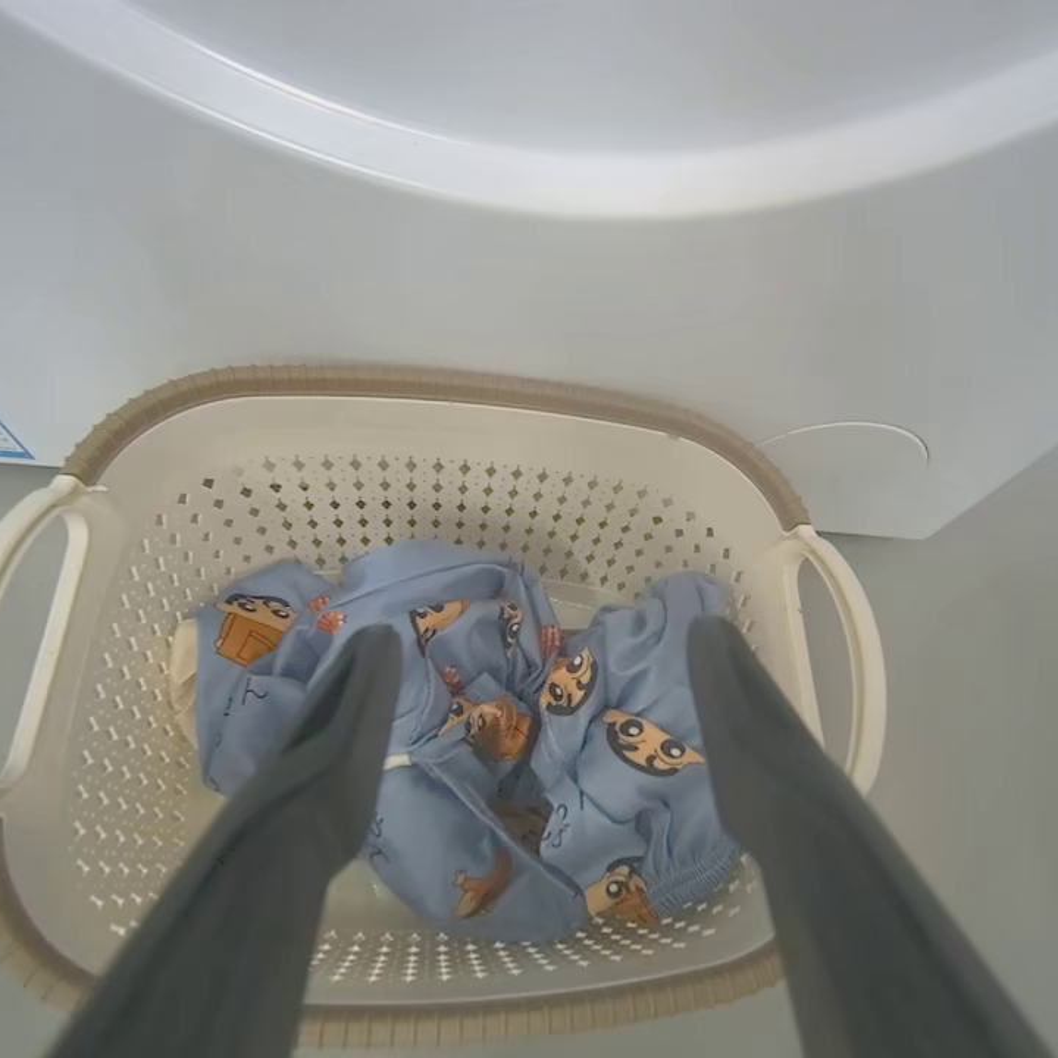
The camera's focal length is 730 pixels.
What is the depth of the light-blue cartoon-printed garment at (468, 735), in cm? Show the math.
Real size: about 15.1 cm
Edge pixels: (468, 550), (468, 935)
Apparent size = 935 - 550 = 385 px
Depth = focal length * real size / apparent size = 730 * 15.1 / 385 = 28.6 cm
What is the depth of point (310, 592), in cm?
33.5
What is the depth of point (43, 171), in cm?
20.7
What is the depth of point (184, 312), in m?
0.26
